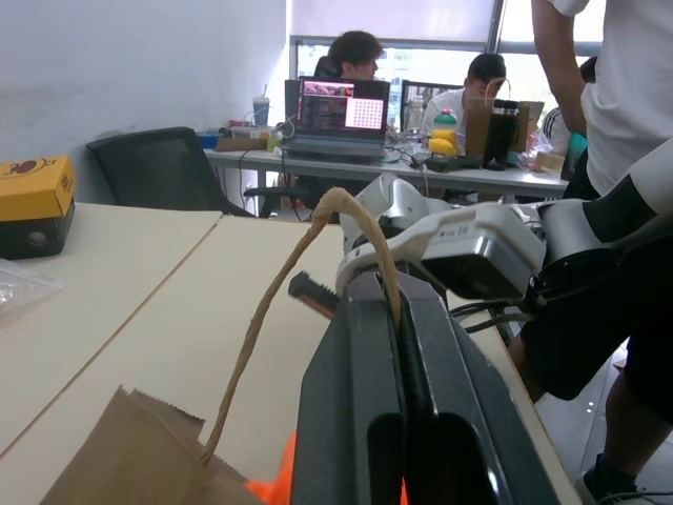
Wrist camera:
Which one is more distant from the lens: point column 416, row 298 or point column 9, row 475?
Point column 9, row 475 is the farther one.
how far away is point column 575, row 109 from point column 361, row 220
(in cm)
I get 95.5 cm.
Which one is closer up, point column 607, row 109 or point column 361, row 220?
Looks like point column 361, row 220.
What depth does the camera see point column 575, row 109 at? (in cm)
I'd estimate 85.6 cm.
